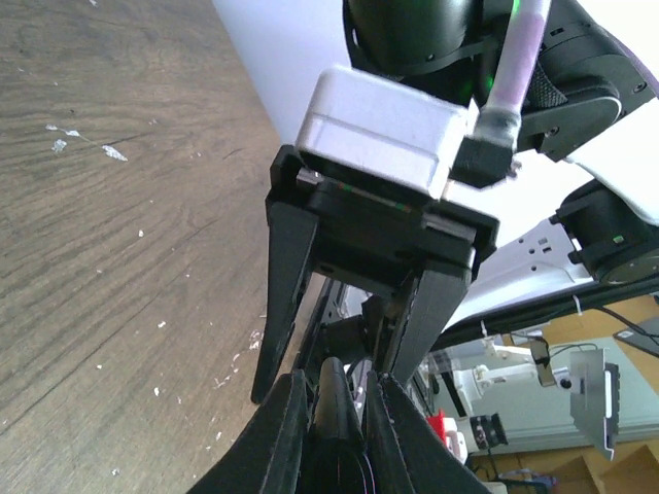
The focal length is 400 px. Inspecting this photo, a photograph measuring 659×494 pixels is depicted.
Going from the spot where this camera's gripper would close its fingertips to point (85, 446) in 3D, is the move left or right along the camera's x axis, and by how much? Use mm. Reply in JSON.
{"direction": "left", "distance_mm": 146}

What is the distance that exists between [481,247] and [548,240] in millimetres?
289

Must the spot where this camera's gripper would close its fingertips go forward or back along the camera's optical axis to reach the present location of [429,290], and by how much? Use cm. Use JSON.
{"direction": "forward", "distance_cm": 6.4}

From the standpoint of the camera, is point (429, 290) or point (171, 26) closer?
point (429, 290)

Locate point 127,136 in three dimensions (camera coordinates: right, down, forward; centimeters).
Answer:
(-18.5, -10.2, 35.9)

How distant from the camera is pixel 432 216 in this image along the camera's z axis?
0.17 meters

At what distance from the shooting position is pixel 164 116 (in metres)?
0.42

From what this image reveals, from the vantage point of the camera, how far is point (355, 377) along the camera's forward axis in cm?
57.9

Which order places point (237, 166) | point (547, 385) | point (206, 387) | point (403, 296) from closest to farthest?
point (403, 296)
point (206, 387)
point (237, 166)
point (547, 385)

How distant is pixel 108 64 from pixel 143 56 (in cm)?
6.5

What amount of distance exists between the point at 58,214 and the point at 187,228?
0.429 feet

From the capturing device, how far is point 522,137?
20.6 cm

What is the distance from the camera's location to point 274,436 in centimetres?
6.1

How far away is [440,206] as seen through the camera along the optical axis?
0.552 feet

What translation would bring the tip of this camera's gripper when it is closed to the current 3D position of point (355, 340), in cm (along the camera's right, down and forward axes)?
(2.9, 8.5, 44.3)

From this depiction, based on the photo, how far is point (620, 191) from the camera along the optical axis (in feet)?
0.98

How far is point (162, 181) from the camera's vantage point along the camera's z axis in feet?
1.25

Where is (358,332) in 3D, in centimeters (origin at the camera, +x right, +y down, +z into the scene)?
(3.4, 11.0, 54.0)

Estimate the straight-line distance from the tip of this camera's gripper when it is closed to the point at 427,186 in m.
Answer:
0.06

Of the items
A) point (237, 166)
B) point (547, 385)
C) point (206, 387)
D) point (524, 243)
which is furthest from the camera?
point (547, 385)

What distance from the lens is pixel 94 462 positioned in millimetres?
235

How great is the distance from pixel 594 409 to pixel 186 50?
0.97 meters

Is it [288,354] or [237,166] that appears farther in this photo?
[237,166]

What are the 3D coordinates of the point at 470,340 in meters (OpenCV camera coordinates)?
(0.288, 0.189, 0.849)

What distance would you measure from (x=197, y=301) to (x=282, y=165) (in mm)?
240

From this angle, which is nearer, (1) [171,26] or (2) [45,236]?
(2) [45,236]

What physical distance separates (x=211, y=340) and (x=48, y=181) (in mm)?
181
